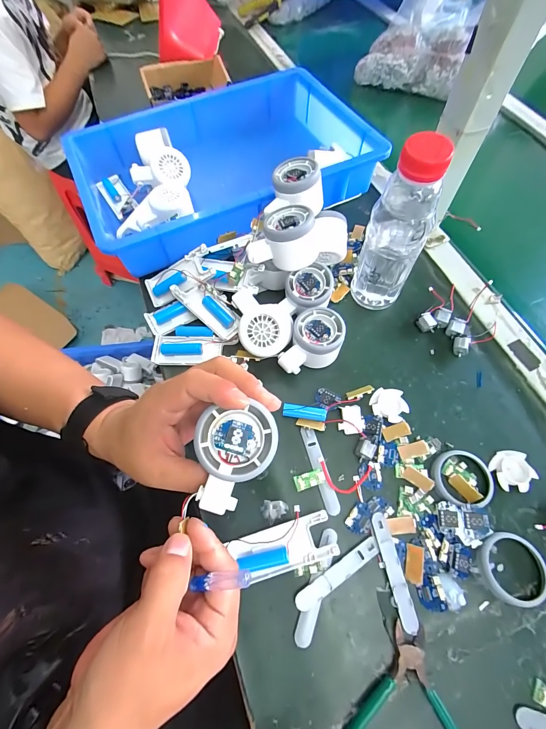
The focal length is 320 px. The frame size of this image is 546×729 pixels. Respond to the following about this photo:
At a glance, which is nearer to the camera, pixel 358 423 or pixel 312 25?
pixel 358 423

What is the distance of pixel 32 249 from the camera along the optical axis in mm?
1418

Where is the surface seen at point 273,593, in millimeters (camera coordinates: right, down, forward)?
(1, 212, 294)

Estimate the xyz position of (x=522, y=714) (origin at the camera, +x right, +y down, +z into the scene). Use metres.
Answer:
(0.201, 0.283, 0.256)

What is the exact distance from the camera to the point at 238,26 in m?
0.791

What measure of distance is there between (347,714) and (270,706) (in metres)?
0.062

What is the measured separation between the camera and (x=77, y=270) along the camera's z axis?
1429 millimetres

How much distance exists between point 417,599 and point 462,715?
0.081 metres

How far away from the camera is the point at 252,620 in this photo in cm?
28.6

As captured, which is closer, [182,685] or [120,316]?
[182,685]

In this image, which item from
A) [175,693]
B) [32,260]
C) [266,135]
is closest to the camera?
[175,693]

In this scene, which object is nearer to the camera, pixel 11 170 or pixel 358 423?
pixel 358 423

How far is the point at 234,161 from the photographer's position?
0.608 metres

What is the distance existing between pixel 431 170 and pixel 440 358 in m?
0.220

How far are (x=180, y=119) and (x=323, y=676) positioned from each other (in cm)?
76.6

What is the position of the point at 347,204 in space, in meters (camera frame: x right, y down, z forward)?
(0.120, -0.256, 0.509)

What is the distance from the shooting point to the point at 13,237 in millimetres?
1386

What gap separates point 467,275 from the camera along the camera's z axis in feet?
1.463

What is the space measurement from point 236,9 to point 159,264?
900 mm

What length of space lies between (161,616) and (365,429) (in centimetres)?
25.0

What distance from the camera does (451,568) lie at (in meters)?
0.296

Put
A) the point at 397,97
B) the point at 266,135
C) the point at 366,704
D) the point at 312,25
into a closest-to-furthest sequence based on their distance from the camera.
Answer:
the point at 366,704 → the point at 266,135 → the point at 397,97 → the point at 312,25

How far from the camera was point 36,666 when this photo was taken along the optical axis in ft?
0.698
